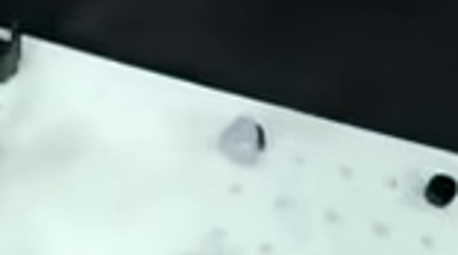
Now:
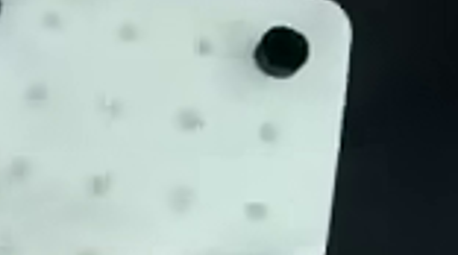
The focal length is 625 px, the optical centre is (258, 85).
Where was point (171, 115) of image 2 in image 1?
[367, 225]
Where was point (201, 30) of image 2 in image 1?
[392, 173]
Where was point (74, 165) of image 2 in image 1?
[302, 249]
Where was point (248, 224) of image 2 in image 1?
out of view
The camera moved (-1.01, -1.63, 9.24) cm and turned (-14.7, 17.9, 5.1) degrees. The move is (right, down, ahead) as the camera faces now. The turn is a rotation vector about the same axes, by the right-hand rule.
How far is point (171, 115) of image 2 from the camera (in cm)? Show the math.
In image 1: (367, 225)
Lens distortion: too large to triangulate
Depth ≈ 15.8 cm
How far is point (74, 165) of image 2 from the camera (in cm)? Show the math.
In image 1: (302, 249)
Lens distortion: too large to triangulate
Depth ≈ 15.1 cm
